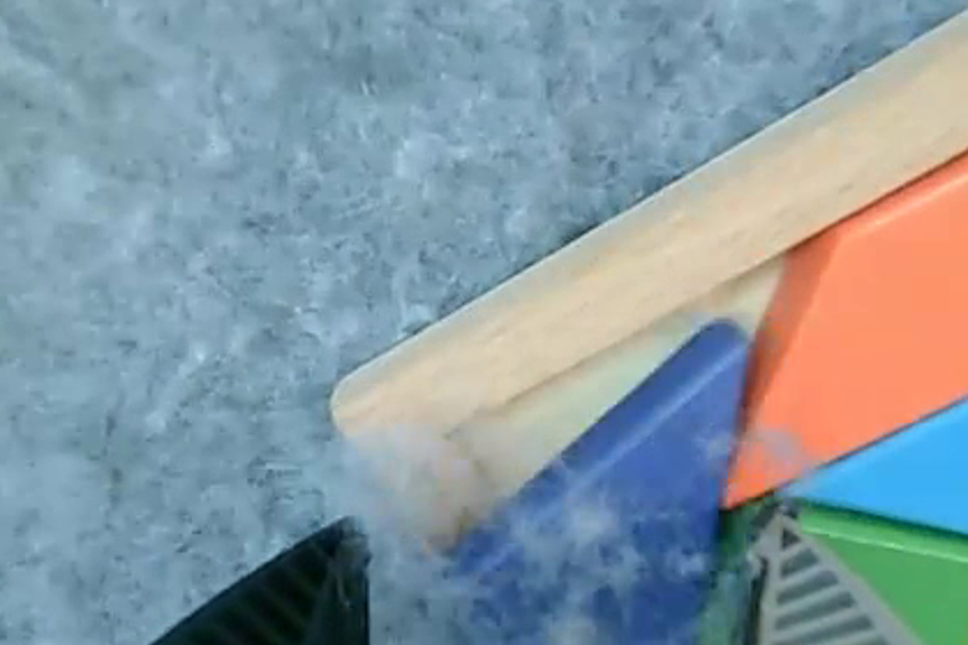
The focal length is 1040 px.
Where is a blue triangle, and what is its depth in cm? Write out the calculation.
Pixel: (587, 569)
Endpoints: (483, 526), (709, 577)
Size in the image = √((709 − 483)² + (577 − 526)²) = 232 px
True size ≈ 2.6 cm
Depth = focal length × true size / size in the image = 1040 × 2.6 / 232 = 11.7 cm
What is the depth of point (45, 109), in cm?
10.7
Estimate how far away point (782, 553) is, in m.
0.110
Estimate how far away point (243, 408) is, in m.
0.122
